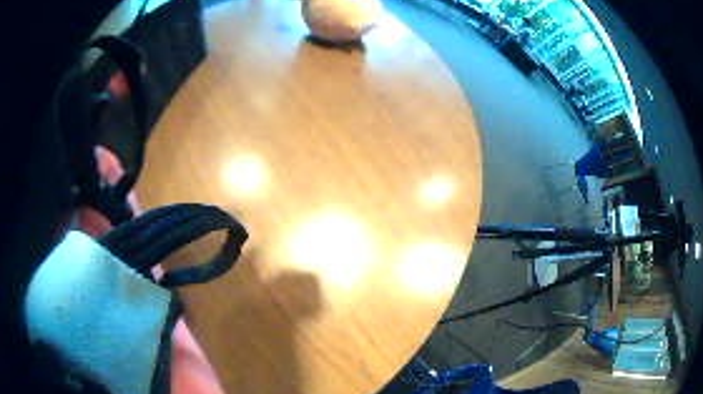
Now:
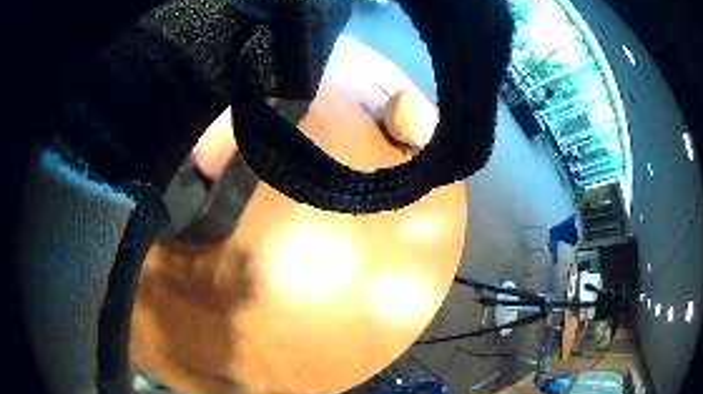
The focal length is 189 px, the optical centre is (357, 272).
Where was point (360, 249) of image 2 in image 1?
[280, 172]
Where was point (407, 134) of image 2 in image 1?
[338, 24]
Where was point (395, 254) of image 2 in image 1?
[356, 170]
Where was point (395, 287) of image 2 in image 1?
[367, 228]
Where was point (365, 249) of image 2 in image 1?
[290, 170]
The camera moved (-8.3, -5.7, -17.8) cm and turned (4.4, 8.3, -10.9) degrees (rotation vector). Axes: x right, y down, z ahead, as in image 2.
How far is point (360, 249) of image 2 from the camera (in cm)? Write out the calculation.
Match in image 1: (280, 172)
Lens distortion: too large to triangulate
Depth ≈ 33.3 cm
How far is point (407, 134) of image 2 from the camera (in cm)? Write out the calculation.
Match in image 1: (338, 24)
Lens distortion: too large to triangulate
Depth ≈ 32.4 cm
